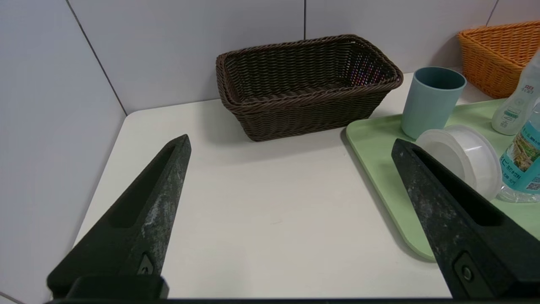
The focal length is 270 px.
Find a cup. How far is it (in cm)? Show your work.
Pixel: (433, 110)
Opposite edges: (409, 91), (451, 113)
Apparent size = √((451 - 409)² + (113 - 91)²) = 47 px
Real size ≈ 7.0 cm
Distance = focal length · real size / apparent size = 270 · 7.0 / 47 = 40.2 cm
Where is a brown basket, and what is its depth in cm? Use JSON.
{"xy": [301, 87], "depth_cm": 58.8}
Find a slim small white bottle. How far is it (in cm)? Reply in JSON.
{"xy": [511, 115], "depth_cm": 43.3}
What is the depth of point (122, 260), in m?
0.06
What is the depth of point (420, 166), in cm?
10.2
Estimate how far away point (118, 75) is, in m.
0.54
